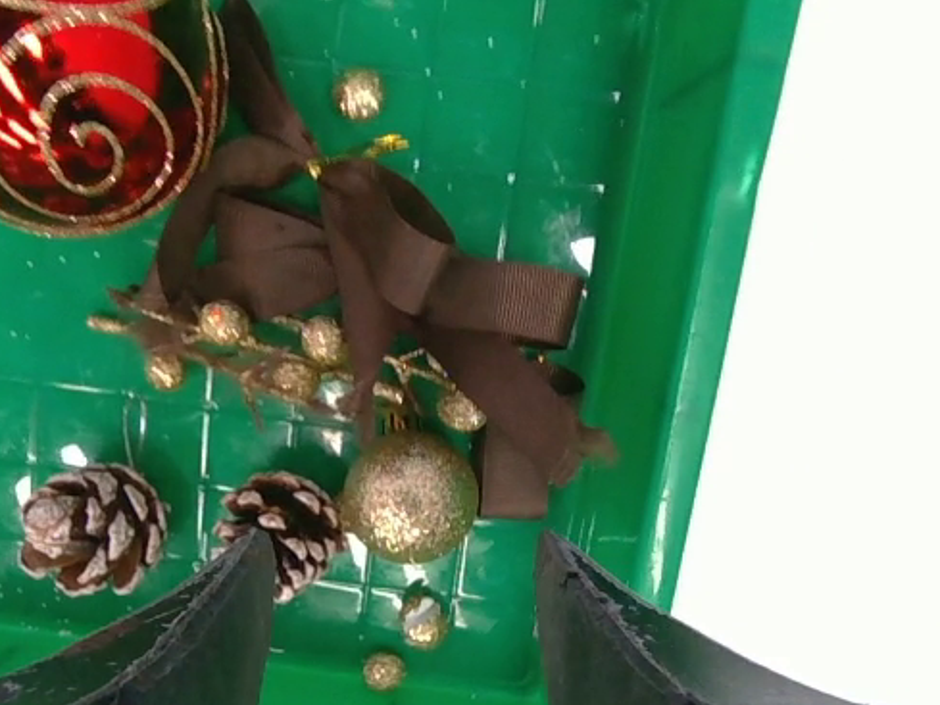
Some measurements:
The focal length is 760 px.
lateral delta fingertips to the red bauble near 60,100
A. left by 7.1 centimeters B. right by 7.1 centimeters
A. left by 7.1 centimeters
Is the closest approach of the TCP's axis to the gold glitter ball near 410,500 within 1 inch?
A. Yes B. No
B. No
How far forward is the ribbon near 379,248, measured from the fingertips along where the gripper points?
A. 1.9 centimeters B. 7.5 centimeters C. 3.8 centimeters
B. 7.5 centimeters
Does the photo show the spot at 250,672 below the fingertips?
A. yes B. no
A. yes
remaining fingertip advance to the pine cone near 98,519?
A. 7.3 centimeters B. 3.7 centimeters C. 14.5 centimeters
B. 3.7 centimeters
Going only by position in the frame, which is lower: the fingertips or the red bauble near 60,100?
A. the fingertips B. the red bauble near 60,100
A. the fingertips
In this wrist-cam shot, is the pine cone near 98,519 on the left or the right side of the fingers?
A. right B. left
B. left
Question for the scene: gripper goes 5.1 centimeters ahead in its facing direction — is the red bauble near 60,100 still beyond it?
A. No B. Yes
B. Yes
